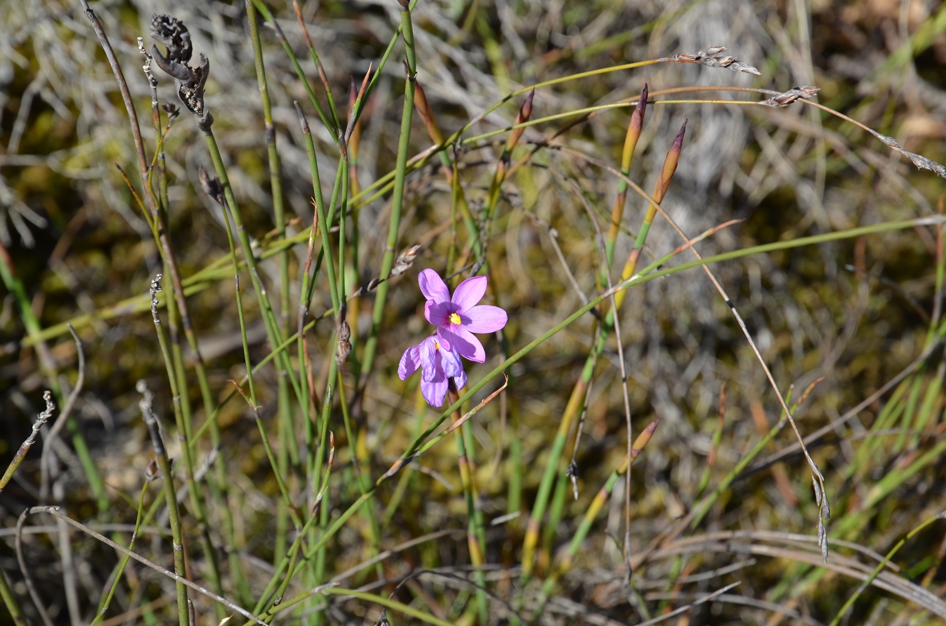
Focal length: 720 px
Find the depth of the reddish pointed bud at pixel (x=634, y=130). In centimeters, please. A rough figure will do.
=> About 16 centimeters.
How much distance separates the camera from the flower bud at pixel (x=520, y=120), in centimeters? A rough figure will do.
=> About 17 centimeters.
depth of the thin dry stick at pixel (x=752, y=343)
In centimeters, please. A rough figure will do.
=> About 15 centimeters.
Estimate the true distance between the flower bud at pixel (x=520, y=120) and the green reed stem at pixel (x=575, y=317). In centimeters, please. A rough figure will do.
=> About 5 centimeters.
